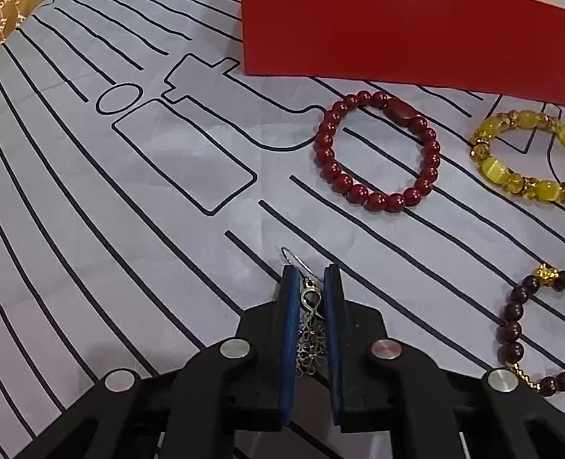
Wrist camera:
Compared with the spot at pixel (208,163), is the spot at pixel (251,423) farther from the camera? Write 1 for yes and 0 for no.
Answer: 0
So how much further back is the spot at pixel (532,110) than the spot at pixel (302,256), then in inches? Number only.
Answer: 1.6
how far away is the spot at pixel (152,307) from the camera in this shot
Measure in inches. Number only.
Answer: 5.0
